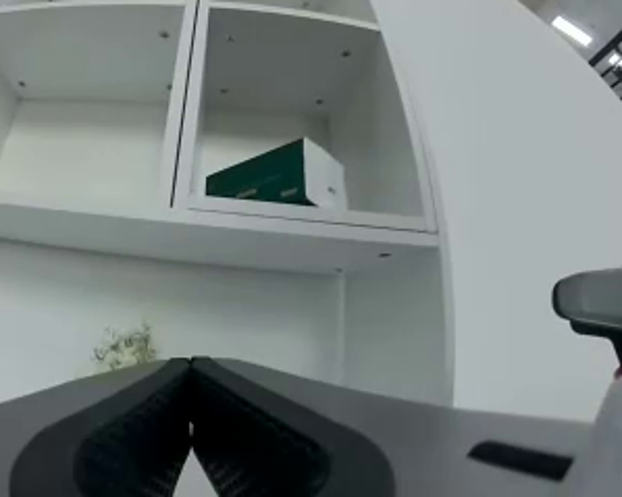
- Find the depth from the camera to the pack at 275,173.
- 33.2 cm, roughly.
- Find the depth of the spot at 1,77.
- 33.7 cm, roughly.
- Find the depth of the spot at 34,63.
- 34.3 cm, roughly.
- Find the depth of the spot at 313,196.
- 31.8 cm, roughly.
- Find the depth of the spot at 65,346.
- 39.5 cm, roughly.
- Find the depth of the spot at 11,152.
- 39.8 cm, roughly.
